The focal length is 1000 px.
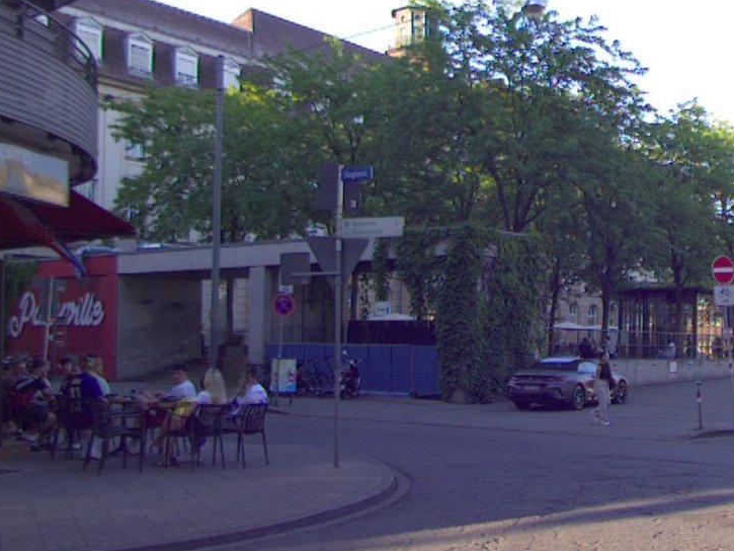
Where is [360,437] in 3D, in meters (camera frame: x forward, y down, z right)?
(16.76, 2.60, -0.05)

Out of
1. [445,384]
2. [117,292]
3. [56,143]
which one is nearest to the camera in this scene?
[56,143]

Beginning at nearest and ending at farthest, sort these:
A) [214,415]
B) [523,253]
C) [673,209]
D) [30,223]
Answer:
[214,415]
[30,223]
[523,253]
[673,209]

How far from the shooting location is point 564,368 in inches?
1035

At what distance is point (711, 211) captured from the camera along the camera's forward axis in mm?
44873

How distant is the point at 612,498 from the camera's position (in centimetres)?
936

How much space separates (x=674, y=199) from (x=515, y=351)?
1170cm

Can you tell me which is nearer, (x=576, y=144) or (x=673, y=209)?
(x=576, y=144)

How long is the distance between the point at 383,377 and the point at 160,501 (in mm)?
21873

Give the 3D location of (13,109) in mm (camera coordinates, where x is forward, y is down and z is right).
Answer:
(11982, -1736, -3818)

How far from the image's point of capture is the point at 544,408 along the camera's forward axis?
78.3 ft

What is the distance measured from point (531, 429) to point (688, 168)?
91.9 feet

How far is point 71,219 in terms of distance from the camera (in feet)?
53.7

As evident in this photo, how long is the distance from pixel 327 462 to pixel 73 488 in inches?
135

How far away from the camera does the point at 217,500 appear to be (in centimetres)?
982

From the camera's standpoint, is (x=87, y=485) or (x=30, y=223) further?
(x=30, y=223)

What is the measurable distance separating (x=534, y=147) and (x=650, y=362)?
9261 millimetres

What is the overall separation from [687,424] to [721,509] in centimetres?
1076

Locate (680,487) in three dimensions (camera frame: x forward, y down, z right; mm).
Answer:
(9961, 2134, 3277)

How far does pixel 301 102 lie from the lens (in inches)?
1827

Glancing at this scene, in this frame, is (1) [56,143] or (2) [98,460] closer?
(2) [98,460]

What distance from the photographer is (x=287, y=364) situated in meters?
28.1

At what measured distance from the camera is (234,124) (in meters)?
48.3
